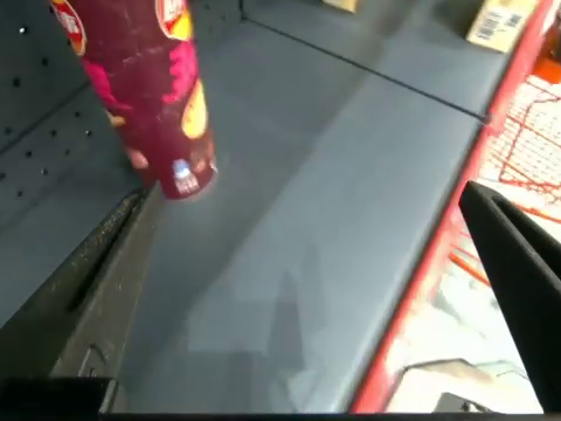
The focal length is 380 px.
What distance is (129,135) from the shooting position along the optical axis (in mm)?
243

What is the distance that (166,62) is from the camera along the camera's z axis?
0.674ft

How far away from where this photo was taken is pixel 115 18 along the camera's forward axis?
0.175 metres

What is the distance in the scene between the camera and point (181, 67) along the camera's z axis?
21.6 cm
